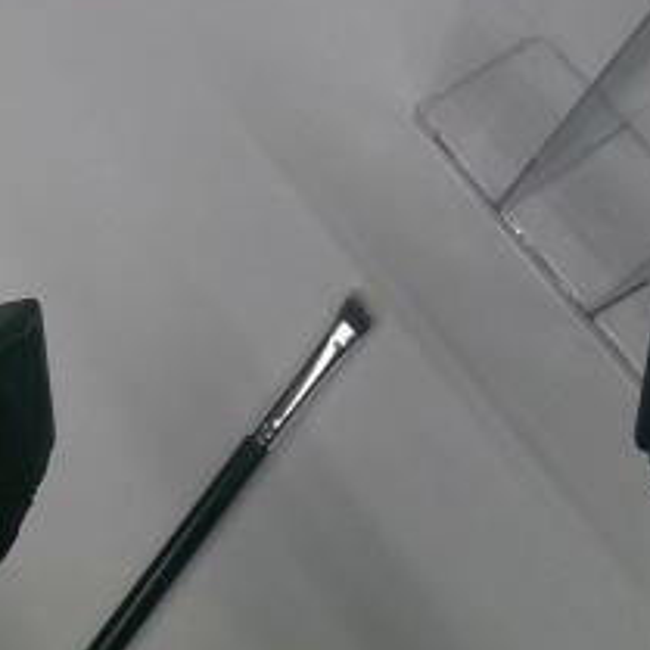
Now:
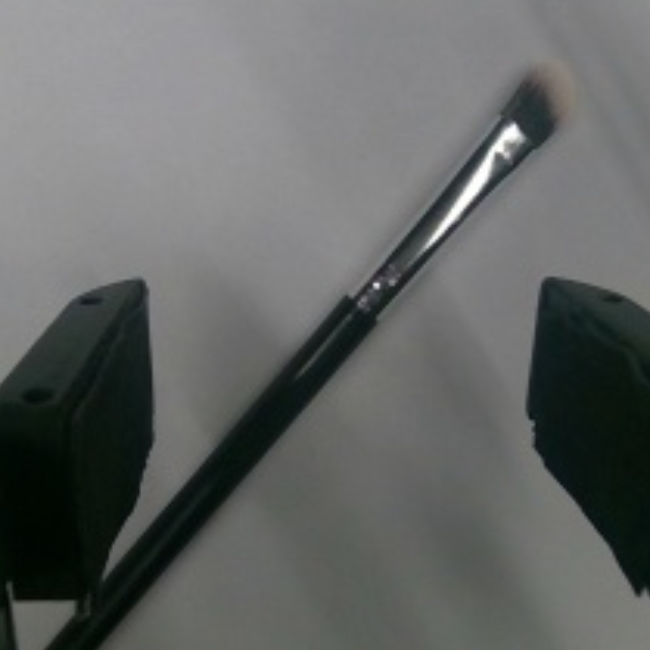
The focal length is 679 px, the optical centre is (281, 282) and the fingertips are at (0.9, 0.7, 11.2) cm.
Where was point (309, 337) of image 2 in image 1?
[222, 466]
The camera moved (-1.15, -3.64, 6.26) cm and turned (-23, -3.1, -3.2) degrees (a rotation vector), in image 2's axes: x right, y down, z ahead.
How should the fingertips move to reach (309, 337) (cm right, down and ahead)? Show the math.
In image 1: (222, 466)
Lens distortion: small
With the camera's turn undone = (222, 466) rotated by (23, 3.1, 3.2) degrees = (258, 186)
Shift in y = 186 - 337 = -151 px
Pixels from centre = 186 - 282 = -96 px
Depth = (focal length * move down - pixels from centre * move ahead) / shift = (679 * (-3.64) - (-96) * 6.26) / (-151) = (-2471.56 - (-600.96)) / (-151) = -1870.6 / (-151) = 12.4 cm
Right of the camera = (x - centre x) * depth / focal length = (309 - 281) * 12.4 / 679 = 0.5 cm
Down from the camera = (y - centre y) * depth / focal length = (337 - 282) * 12.4 / 679 = 1.0 cm
Offset = (right, down, depth) - fingertips = (0.5, 1.0, 12.4) - (0.9, 0.7, 11.2) = (-0.4, 0.3, 1.2) cm
If I closed now, would that point be between the fingertips? maybe
